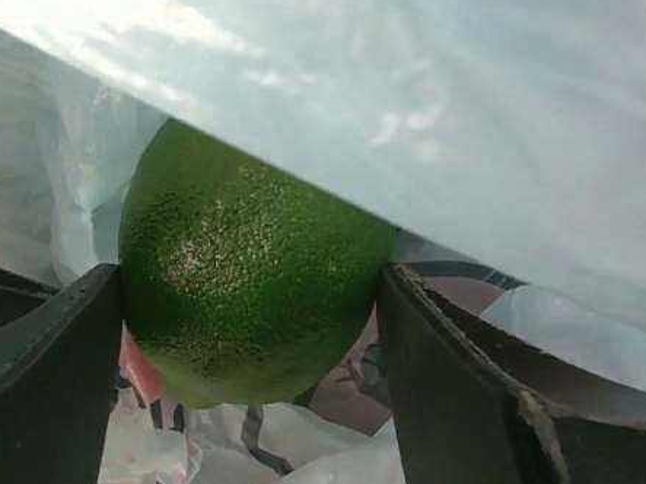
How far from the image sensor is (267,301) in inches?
5.04

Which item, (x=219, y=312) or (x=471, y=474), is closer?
(x=471, y=474)

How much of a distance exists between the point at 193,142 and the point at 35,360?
0.199ft

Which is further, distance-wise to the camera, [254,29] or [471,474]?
[254,29]

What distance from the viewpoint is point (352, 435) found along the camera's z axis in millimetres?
184

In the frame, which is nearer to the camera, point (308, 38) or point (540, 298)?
point (308, 38)

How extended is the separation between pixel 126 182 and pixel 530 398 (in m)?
0.112

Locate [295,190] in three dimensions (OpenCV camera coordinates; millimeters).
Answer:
(-6, -11, 129)

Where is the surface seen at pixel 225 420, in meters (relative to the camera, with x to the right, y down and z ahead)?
(-0.030, 0.053, 0.189)

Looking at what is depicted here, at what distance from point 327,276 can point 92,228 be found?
2.61 inches

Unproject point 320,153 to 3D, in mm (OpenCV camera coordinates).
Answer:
(-1, -19, 137)

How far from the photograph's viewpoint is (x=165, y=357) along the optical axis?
0.135 meters

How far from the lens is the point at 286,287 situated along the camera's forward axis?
0.422 feet

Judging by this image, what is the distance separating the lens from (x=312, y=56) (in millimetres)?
138

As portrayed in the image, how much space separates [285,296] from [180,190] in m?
0.031

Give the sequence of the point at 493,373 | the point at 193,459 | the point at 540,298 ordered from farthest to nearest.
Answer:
1. the point at 193,459
2. the point at 540,298
3. the point at 493,373

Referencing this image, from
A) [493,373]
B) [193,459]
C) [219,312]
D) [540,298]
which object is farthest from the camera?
[193,459]

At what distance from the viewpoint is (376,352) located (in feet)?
0.592

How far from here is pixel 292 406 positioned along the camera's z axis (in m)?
0.184

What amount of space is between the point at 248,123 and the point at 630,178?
10.7cm

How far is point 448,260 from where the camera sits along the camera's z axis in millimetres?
174

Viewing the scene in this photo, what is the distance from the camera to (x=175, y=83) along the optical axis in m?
0.137
